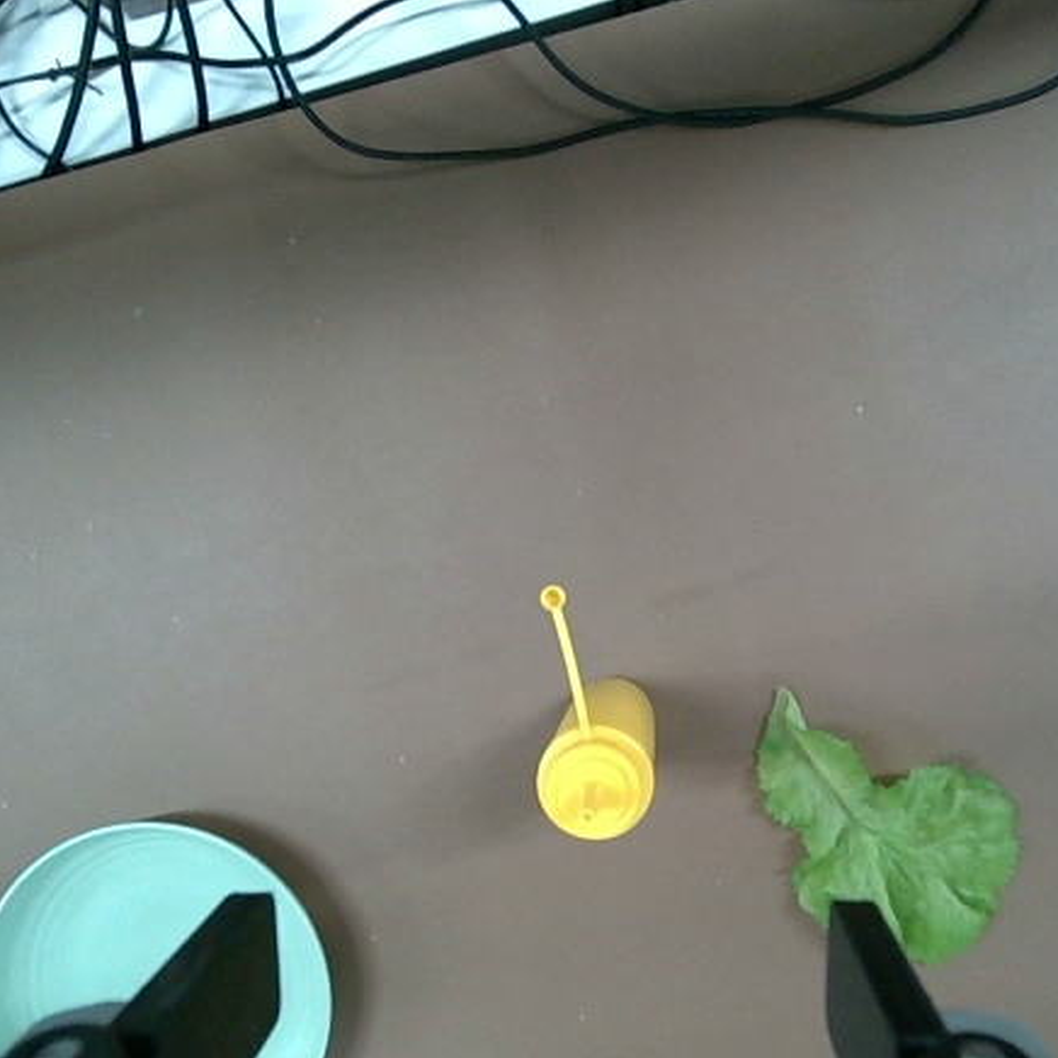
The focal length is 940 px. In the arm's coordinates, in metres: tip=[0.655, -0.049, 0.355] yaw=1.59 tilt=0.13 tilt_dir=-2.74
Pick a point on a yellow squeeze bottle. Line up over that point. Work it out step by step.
Yellow squeeze bottle: pixel (598, 763)
Spot straight below the gripper: (620, 718)
Gap right in the picture ≈ -0.007 m
Gap up in the picture ≈ -0.012 m
Picture right, in the arm's axes = (cos(yaw), sin(yaw)) = (cos(1.59), sin(1.59)) = (-0.019, 1.000)
Picture up, in the arm's axes = (-sin(yaw), cos(yaw)) = (-1.000, -0.019)
Move = gap right · picture right + gap up · picture up = -0.007 · (-0.019, 1.000) + (-0.012) · (-1.000, -0.019) = (0.012, -0.007) m
Target = tip + move = (0.655, -0.049) + (0.012, -0.007) = (0.667, -0.056) m
Distance to move = √(0.012² + (-0.007)²) = 0.014 m
Already lined up (within 0.02 m)? 0.014 < 0.02, so yes
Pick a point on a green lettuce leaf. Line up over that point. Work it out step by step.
Green lettuce leaf: pixel (925, 848)
Spot straight below the gripper: (620, 718)
Gap right in the picture ≈ 0.158 m
Gap up in the picture ≈ -0.087 m
Picture right, in the arm's axes = (cos(yaw), sin(yaw)) = (cos(1.59), sin(1.59)) = (-0.019, 1.000)
Picture up, in the arm's axes = (-sin(yaw), cos(yaw)) = (-1.000, -0.019)
Move = gap right · picture right + gap up · picture up = 0.158 · (-0.019, 1.000) + (-0.087) · (-1.000, -0.019) = (0.084, 0.160) m
Target = tip + move = (0.655, -0.049) + (0.084, 0.160) = (0.739, 0.111) m
Distance to move = √(0.084² + 0.160²) = 0.181 m
Already lined up (within 0.02 m)? 0.181 ≥ 0.02, so no
